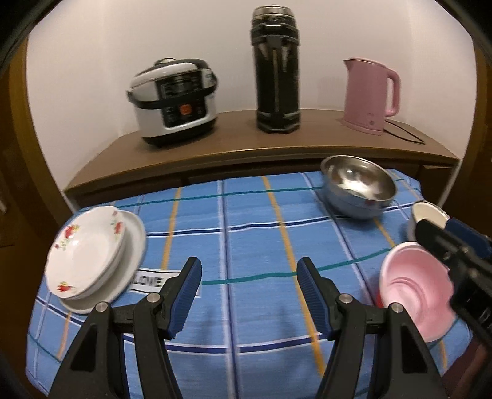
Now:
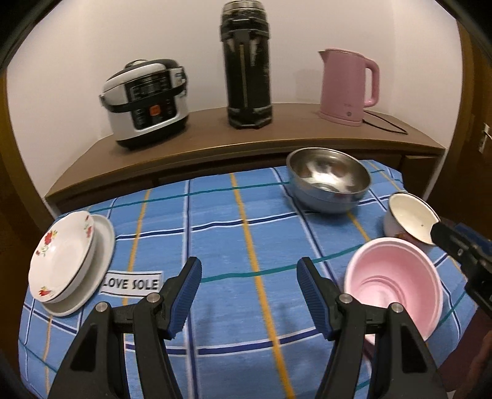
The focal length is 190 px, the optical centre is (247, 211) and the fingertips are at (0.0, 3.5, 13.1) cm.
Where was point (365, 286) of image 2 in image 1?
[392, 287]
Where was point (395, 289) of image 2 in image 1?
[417, 290]
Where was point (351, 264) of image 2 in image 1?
[383, 266]
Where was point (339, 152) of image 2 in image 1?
[367, 161]
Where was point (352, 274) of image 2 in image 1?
[383, 275]
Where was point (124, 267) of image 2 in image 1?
[156, 265]
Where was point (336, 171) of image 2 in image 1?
[364, 179]
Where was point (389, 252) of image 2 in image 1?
[413, 256]
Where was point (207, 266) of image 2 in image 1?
[247, 266]
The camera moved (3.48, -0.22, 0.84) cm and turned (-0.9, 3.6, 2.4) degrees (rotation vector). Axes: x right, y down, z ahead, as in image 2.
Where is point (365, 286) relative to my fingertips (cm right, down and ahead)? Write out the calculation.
Match in image 1: (392, 287)
Lens distortion: too large to triangulate
Depth by eye ≈ 16.7 cm
Right of the camera ≈ 12.9 cm
Down from the camera ≈ 8.3 cm
Offset = (right, down, depth) − fingertips = (12.9, 8.3, 16.7) − (0.0, 3.5, 13.1) = (12.9, 4.8, 3.6) cm
Between the fingers? no
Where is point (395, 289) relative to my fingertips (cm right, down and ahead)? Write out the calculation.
Match in image 1: (417, 290)
Lens distortion: too large to triangulate
Depth by eye ≈ 15.4 cm
Right of the camera ≈ 16.9 cm
Down from the camera ≈ 8.9 cm
Offset = (right, down, depth) − fingertips = (16.9, 8.9, 15.4) − (0.0, 3.5, 13.1) = (16.9, 5.4, 2.3) cm
Between the fingers? no
